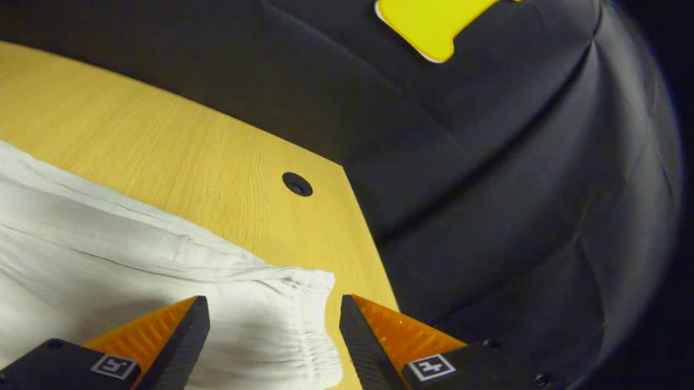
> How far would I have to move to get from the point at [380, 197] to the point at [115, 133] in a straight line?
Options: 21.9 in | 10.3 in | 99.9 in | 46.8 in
21.9 in
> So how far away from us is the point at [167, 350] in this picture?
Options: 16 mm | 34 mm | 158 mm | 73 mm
73 mm
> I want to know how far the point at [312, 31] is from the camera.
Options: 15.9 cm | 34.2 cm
34.2 cm
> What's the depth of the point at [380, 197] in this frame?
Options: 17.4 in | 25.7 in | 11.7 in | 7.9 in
25.7 in
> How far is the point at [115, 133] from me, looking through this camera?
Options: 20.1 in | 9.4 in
9.4 in
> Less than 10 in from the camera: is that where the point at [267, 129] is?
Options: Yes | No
No
